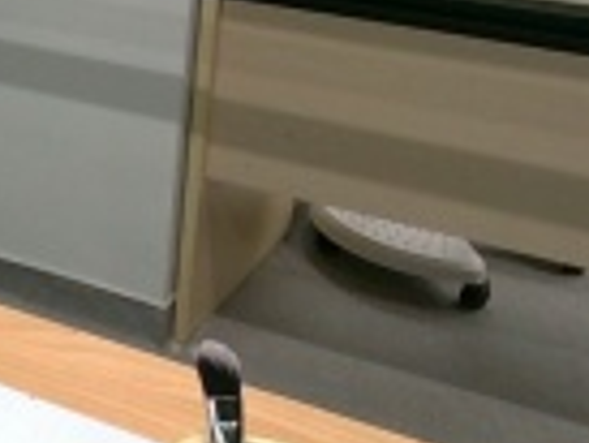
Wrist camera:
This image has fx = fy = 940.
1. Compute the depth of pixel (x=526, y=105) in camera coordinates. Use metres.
1.346
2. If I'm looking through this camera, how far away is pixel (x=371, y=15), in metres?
1.035
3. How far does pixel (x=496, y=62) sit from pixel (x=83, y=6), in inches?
24.9
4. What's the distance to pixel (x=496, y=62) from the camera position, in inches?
52.6
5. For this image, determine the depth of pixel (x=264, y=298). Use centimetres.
184.2
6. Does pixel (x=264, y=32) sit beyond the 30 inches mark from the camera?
Yes
